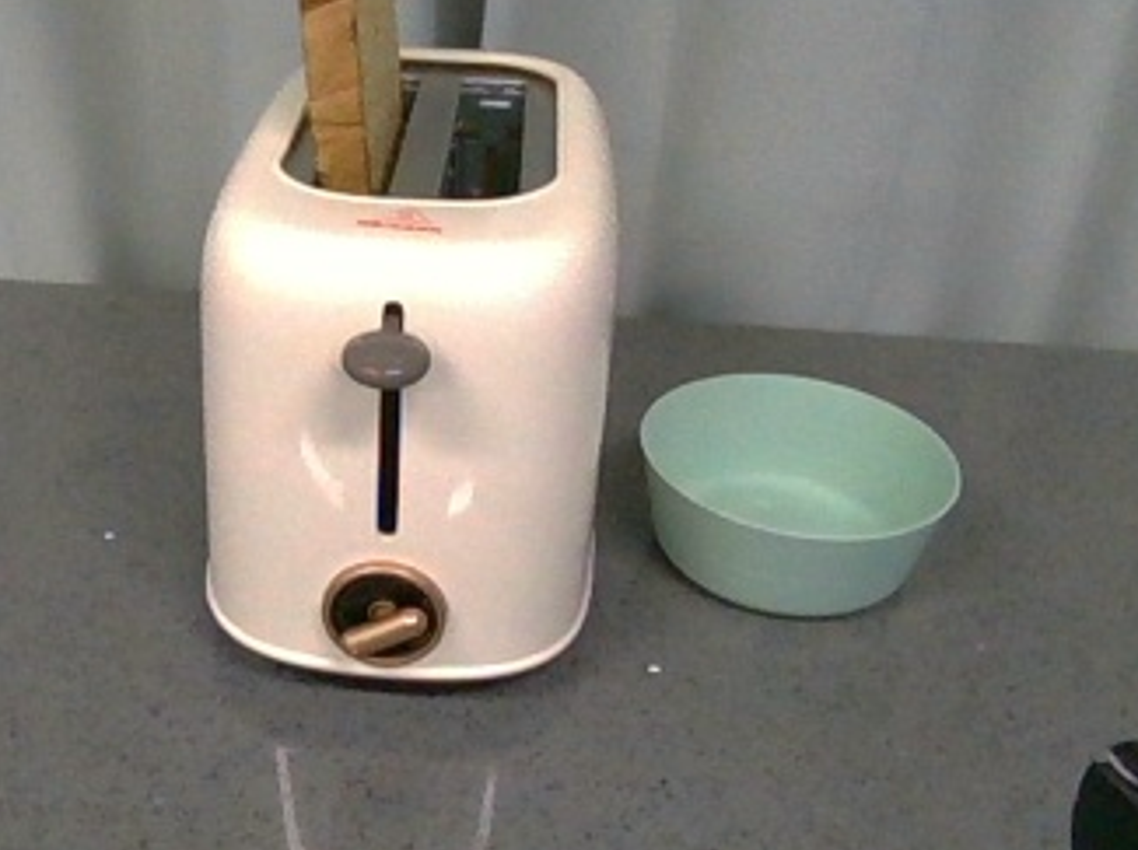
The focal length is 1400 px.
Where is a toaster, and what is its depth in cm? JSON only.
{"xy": [404, 344], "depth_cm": 38.2}
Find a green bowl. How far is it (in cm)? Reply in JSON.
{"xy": [800, 494], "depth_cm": 58.5}
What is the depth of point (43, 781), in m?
0.44
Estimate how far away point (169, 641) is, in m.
0.50
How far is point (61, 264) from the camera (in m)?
0.76
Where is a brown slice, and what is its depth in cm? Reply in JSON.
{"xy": [351, 40], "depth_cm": 43.4}
